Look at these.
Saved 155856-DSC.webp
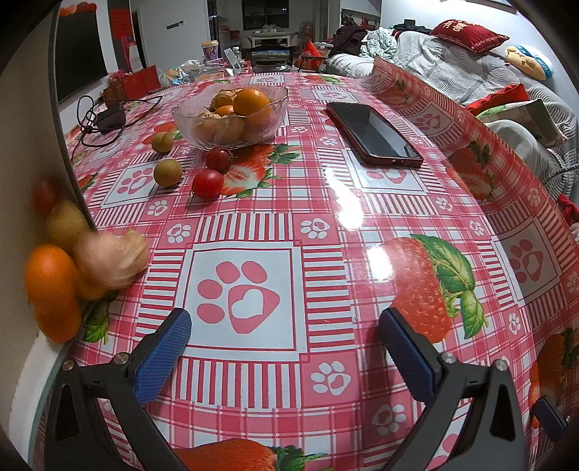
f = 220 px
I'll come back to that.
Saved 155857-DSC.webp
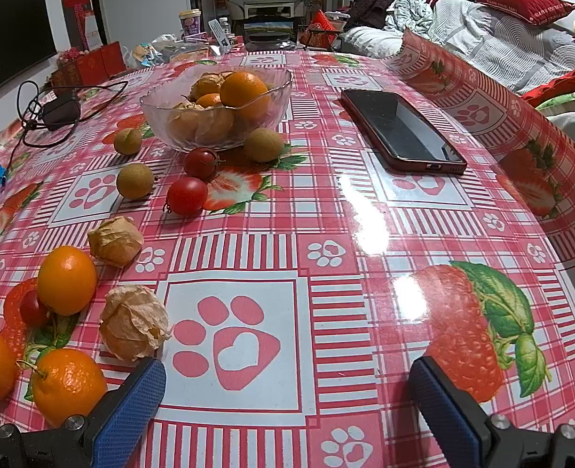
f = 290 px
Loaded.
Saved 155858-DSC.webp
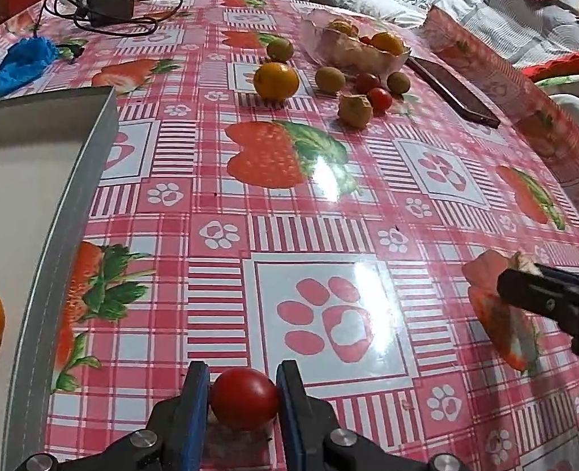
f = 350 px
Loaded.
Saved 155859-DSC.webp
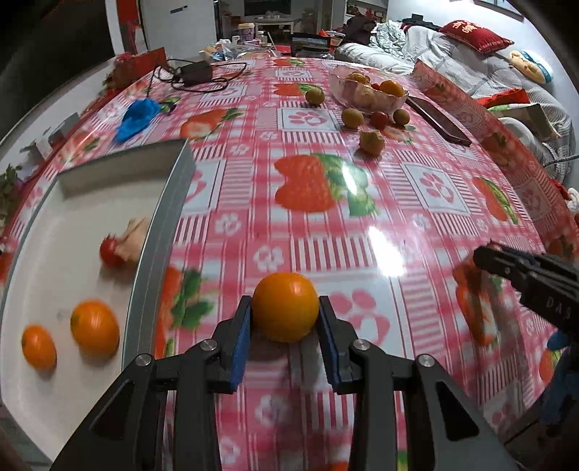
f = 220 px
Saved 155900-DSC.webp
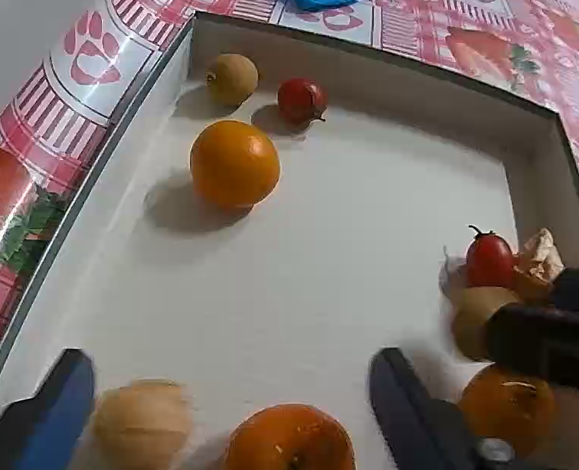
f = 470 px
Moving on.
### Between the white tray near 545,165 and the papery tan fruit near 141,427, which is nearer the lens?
The papery tan fruit.

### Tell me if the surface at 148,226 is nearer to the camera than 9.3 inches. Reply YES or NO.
YES.

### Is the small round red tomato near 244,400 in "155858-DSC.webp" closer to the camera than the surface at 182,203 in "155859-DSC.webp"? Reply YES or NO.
YES.

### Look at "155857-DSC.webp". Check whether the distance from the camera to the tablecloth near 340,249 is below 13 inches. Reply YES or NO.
YES.

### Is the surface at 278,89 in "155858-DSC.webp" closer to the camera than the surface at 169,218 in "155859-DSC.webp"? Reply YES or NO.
NO.

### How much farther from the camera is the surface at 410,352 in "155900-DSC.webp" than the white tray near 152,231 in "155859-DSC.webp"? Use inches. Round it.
2 inches.

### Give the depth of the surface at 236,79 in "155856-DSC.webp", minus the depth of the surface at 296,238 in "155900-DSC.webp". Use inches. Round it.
9 inches.

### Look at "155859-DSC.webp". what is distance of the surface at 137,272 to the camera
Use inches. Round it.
4 inches.

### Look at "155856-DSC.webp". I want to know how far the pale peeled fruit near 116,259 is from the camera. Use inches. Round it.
4 inches.

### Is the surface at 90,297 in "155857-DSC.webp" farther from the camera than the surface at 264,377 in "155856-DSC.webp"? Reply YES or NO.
YES.

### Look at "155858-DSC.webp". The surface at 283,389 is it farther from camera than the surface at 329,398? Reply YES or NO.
NO.

